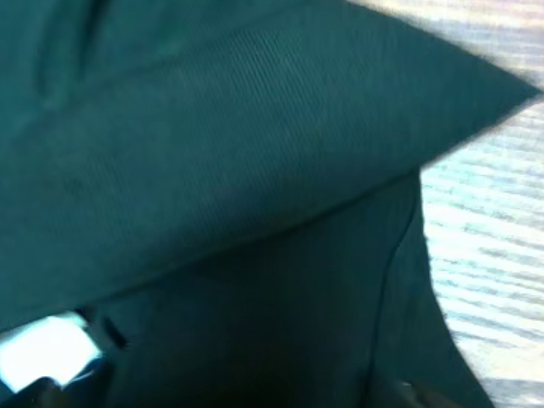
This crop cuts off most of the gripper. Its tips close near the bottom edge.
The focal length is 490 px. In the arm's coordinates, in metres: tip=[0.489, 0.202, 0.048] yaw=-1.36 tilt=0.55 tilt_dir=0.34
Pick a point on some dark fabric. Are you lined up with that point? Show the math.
Dark fabric: at (44, 124)
Spot straight below the gripper: (237, 371)
Error right in the image ≈ -0.058 m
Error up in the image ≈ 0.071 m
Image right, in the arm's axes = (cos(yaw), sin(yaw)) = (cos(-1.36), sin(-1.36)) = (0.209, -0.978)
Image up, in the arm's axes = (-sin(yaw), cos(yaw)) = (0.978, 0.209)
Move = error right × image right + error up × image up = -0.058 × (0.209, -0.978) + 0.071 × (0.978, 0.209) = (0.057, 0.072) m
Target = tip + move = (0.489, 0.202) + (0.057, 0.072) = (0.546, 0.274) m
Distance to move = √(0.057² + 0.072²) = 0.092 m
Lined up (within 0.02 m)? 0.092 ≥ 0.02, so no
